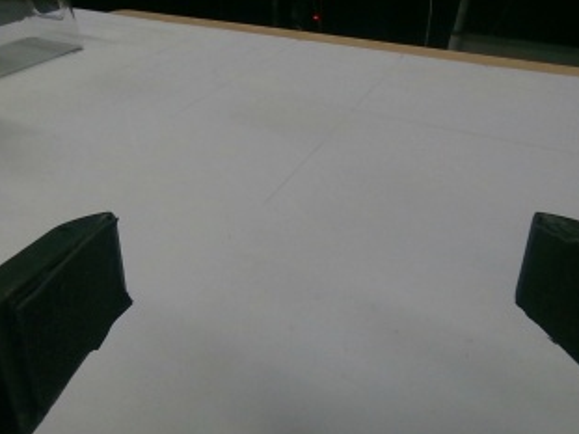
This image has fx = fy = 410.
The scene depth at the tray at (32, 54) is 0.398 metres.
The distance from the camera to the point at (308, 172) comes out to 0.247 metres.
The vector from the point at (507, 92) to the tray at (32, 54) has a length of 0.447 metres.
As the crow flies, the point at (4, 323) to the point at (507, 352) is 0.159 metres.
